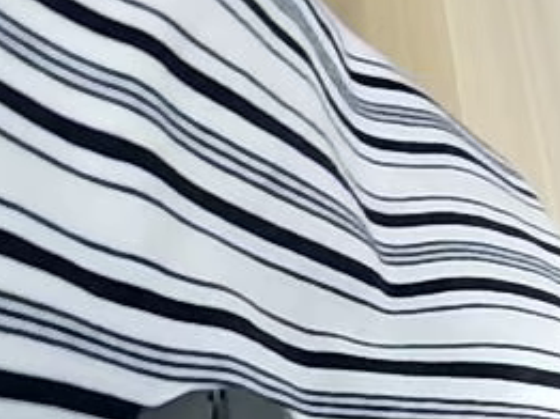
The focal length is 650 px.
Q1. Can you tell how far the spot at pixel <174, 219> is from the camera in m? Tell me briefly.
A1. About 0.133 meters.

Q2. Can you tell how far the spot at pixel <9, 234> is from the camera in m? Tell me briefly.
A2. About 0.105 meters.

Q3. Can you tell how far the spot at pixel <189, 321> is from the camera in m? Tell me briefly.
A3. About 0.127 meters.

